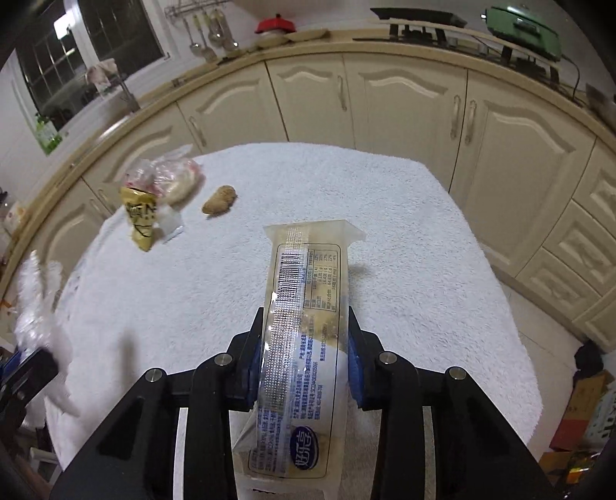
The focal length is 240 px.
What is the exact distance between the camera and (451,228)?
14.9 centimetres

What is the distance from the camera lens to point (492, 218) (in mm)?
616

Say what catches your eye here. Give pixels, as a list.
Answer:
- long clear snack packet (304,327)

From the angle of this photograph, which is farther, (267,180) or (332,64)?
(332,64)

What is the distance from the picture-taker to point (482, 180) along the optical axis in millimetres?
563

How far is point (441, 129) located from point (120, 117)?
1.400 m

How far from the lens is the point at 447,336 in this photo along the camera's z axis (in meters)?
0.113

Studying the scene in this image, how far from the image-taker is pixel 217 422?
0.164 ft

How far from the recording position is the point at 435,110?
1.697 feet

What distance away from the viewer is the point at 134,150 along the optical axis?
613 millimetres

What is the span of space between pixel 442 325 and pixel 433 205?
95 millimetres

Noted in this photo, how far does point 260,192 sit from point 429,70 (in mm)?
610

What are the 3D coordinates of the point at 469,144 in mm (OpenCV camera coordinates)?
(487, -315, 514)

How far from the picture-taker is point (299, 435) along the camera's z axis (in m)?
0.068

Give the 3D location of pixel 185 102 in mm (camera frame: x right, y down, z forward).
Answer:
(-422, -540, 658)

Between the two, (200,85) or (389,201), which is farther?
(200,85)

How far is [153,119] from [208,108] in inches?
8.78

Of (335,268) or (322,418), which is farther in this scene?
(335,268)
